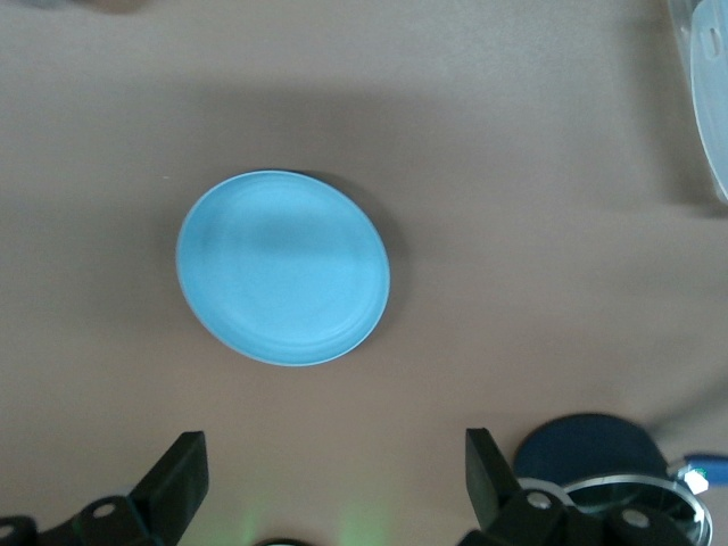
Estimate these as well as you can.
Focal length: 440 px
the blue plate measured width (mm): 205
